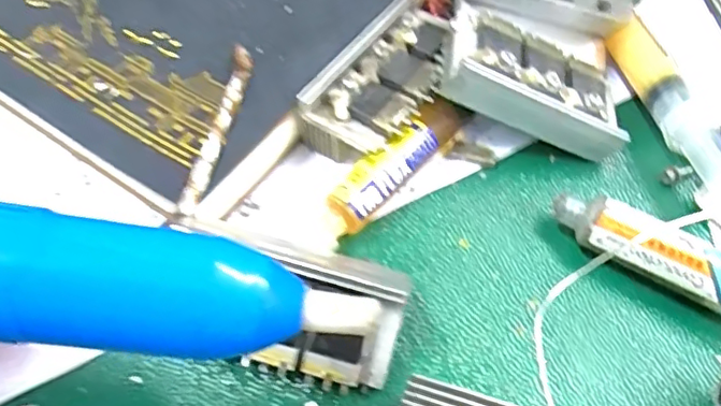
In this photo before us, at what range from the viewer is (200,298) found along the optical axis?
0.402 feet

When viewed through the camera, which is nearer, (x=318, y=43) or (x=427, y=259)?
(x=427, y=259)

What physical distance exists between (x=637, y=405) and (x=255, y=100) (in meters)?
0.159

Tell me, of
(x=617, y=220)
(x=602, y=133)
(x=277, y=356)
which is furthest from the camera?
(x=602, y=133)

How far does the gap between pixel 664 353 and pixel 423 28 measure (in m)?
0.141

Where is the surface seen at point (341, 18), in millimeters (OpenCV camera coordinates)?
(-7, -71, 245)

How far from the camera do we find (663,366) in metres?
0.194

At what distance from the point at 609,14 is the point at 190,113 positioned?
0.160 metres

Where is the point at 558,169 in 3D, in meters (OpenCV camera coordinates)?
(0.074, -0.013, 0.234)

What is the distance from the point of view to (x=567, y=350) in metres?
0.194

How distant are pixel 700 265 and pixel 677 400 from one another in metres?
0.042

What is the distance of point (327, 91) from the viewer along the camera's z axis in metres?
0.217

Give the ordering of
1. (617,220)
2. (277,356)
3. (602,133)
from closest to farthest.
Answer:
(277,356) < (617,220) < (602,133)

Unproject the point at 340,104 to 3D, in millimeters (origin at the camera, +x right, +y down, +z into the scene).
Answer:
(-7, -33, 216)

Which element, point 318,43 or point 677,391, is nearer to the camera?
point 677,391

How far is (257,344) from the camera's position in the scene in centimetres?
13.0

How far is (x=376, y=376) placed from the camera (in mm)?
182

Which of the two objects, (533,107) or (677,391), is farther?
(533,107)

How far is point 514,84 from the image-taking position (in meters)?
0.207

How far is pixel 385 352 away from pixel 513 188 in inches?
3.28

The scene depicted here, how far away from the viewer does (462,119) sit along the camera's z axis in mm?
235

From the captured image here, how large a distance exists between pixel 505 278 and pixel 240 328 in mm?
109

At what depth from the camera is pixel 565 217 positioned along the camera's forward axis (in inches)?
8.28
